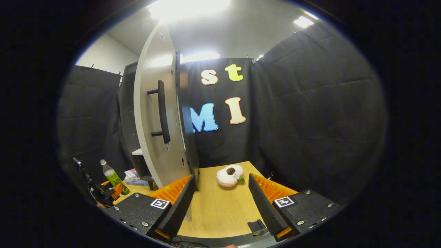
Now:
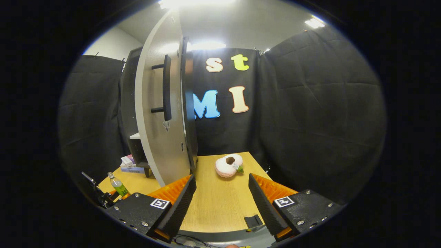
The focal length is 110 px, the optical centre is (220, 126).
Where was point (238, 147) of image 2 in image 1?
[239, 157]
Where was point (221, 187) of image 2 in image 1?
[223, 196]
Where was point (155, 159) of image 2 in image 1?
[159, 175]
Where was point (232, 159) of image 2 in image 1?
[232, 169]
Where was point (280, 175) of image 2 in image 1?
[282, 181]
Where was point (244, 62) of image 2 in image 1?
[238, 72]
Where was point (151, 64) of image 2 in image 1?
[146, 89]
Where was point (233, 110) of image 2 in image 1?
[231, 121]
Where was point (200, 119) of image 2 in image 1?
[199, 132]
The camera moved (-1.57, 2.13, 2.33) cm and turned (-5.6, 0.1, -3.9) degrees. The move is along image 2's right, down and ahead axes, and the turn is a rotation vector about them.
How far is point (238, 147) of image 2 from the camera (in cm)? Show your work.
Match in image 1: (239, 157)
Lens distortion: too large to triangulate
Depth ≈ 102.4 cm
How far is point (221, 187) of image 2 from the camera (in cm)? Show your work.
Match in image 1: (223, 196)
Lens distortion: too large to triangulate
Depth ≈ 48.9 cm
